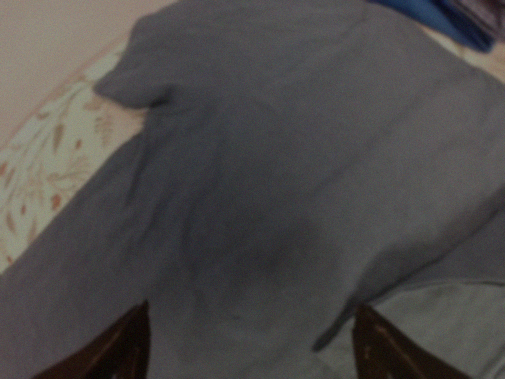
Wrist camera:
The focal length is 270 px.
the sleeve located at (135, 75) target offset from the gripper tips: 10.1 centimetres to the left, 8.5 centimetres up, 16.6 centimetres forward
